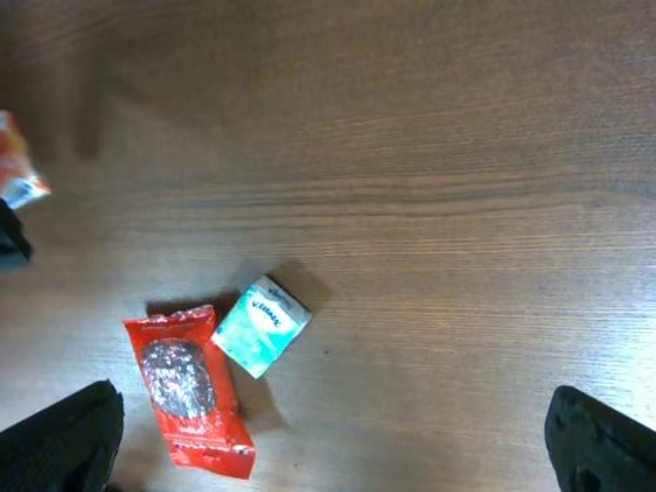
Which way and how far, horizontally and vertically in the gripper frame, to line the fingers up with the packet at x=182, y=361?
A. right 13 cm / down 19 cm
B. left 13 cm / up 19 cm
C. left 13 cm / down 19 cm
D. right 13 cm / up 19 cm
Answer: C
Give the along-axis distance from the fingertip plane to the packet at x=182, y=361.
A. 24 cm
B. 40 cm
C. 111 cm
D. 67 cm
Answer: A
